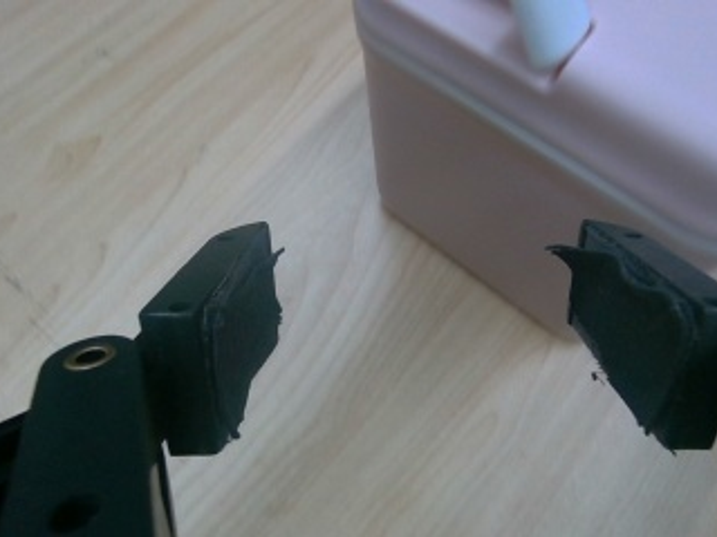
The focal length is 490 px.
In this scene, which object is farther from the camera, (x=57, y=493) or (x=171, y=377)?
(x=171, y=377)

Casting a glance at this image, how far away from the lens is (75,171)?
30.5cm

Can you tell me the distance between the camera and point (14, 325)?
27.0 centimetres

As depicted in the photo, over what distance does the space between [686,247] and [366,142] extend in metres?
0.197

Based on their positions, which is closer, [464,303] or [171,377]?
[171,377]

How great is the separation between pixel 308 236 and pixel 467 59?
0.147m

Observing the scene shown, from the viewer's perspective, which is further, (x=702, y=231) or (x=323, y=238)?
(x=323, y=238)

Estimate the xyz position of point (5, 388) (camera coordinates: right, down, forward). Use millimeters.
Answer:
(-179, 61, 259)

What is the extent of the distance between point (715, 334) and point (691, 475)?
0.204 meters

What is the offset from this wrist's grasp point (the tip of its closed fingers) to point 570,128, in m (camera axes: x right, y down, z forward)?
(0.053, -0.039, 0.039)

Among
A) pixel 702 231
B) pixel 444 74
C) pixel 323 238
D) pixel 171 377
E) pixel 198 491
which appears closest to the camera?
pixel 171 377

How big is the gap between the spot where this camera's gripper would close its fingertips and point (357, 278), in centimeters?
15.9

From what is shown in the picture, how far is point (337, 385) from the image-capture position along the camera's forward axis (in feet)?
0.805

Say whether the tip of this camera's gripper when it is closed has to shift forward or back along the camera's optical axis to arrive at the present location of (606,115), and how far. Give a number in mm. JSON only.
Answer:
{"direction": "forward", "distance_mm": 29}

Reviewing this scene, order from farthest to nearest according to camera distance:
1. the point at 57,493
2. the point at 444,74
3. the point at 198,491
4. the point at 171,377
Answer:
the point at 198,491 > the point at 444,74 > the point at 171,377 > the point at 57,493

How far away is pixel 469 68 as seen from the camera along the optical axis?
0.508 ft

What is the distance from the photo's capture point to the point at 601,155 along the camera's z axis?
14.4 centimetres

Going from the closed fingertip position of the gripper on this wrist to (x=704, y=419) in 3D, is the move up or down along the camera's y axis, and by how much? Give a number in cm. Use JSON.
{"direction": "down", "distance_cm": 2.9}

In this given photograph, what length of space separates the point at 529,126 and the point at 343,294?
13.9cm

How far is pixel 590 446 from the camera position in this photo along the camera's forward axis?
0.226 meters

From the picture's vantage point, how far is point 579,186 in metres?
0.157

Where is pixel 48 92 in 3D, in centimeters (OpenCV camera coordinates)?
(-20.3, -11.6, 33.2)

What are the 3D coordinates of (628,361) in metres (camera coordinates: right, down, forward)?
(0.048, 0.017, 0.084)

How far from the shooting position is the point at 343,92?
31.4 cm

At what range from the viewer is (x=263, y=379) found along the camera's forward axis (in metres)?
0.249

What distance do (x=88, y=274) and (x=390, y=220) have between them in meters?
0.170

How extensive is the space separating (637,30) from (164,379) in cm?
15.7
